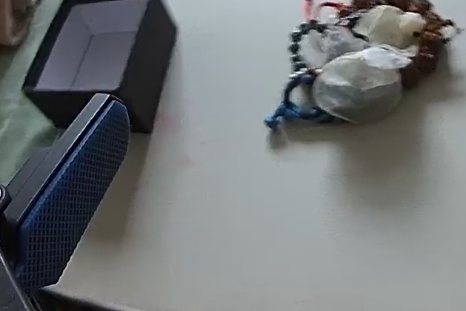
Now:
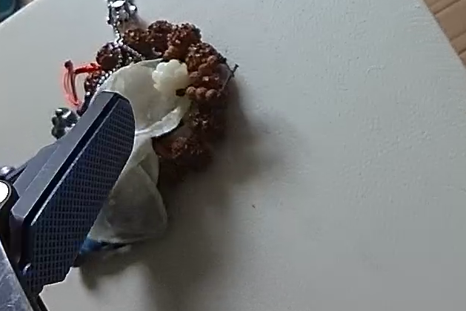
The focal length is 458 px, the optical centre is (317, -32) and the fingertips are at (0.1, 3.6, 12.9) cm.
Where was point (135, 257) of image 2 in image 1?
[334, 134]
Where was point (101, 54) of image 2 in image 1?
out of view
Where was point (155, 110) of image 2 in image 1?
[394, 40]
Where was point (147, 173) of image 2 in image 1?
[398, 76]
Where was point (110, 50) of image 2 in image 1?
out of view
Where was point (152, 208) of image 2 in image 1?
[386, 100]
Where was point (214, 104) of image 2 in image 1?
[438, 48]
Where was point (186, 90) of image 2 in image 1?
[422, 33]
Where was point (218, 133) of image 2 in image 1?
[428, 69]
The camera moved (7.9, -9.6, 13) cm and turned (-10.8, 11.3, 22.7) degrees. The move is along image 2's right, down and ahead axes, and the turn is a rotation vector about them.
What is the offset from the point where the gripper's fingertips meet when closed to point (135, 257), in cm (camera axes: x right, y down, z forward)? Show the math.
In image 1: (334, 134)
Lens distortion: too large to triangulate
Depth by eye: about 19.5 cm
Right of the camera: about -9.7 cm
Down from the camera: about 15.5 cm
Offset = (right, down, depth) - fingertips = (-9.7, 15.5, 19.5) - (0.1, 3.6, 12.9) = (-9.8, 11.9, 6.6) cm
If I closed now, would that point be between the fingertips? no
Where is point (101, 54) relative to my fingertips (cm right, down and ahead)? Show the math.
In image 1: out of view, so can't triangulate
Depth by eye: about 24.1 cm
Right of the camera: about -12.5 cm
Down from the camera: about 5.0 cm
Offset = (right, down, depth) - fingertips = (-12.5, 5.0, 24.1) - (0.1, 3.6, 12.9) = (-12.6, 1.4, 11.2) cm
If I closed now, would that point be between the fingertips? no
